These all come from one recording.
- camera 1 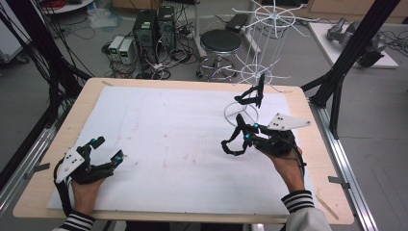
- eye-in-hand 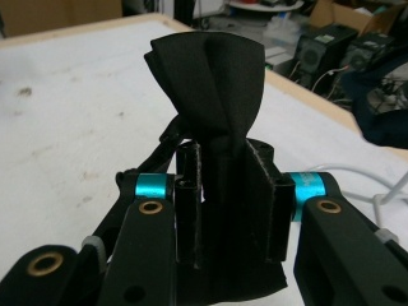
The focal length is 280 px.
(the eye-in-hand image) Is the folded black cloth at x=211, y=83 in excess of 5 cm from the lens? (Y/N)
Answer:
Y
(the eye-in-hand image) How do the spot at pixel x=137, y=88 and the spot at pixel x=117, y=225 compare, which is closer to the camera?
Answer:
the spot at pixel x=117, y=225
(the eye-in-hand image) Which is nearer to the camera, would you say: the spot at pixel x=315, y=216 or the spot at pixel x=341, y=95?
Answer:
the spot at pixel x=315, y=216
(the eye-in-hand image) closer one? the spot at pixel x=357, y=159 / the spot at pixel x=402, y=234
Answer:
the spot at pixel x=402, y=234
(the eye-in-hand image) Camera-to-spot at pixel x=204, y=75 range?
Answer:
10.1 cm
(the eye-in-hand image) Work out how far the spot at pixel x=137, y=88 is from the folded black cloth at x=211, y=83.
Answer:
35.2 cm
